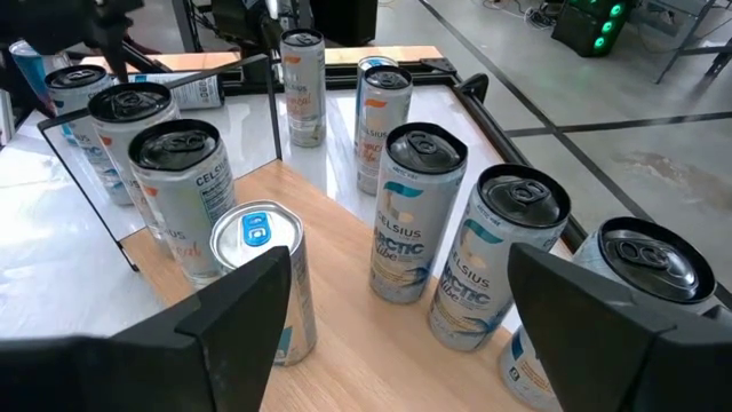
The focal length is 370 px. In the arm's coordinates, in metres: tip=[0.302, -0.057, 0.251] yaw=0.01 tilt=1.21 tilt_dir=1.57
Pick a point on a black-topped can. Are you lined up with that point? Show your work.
Black-topped can: pixel (181, 171)
Going straight down, the gripper lands: below the image
Error right in the image ~ -0.116 m
Error up in the image ~ 0.104 m
Image right, in the arm's axes = (cos(yaw), sin(yaw)) = (cos(0.01), sin(0.01)) = (1.000, 0.010)
Image up, in the arm's axes = (-sin(yaw), cos(yaw)) = (-0.010, 1.000)
Move = error right * image right + error up * image up = -0.116 * (1.000, 0.010) + 0.104 * (-0.010, 1.000) = (-0.117, 0.103) m
Target = tip + move = (0.302, -0.057) + (-0.117, 0.103) = (0.185, 0.046) m
Distance to move = sqrt((-0.117)**2 + 0.103**2) = 0.156 m
Lined up (within 0.02 m)? 0.156 >= 0.02, so no
